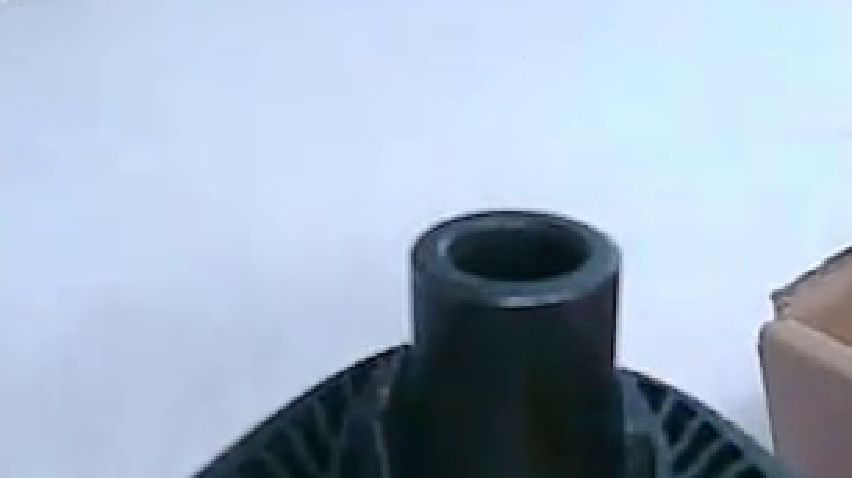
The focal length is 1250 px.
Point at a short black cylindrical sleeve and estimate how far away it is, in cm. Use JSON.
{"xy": [514, 315], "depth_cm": 10.7}
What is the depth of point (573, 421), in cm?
11.2
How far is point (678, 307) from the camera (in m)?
0.257
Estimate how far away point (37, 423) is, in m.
0.254
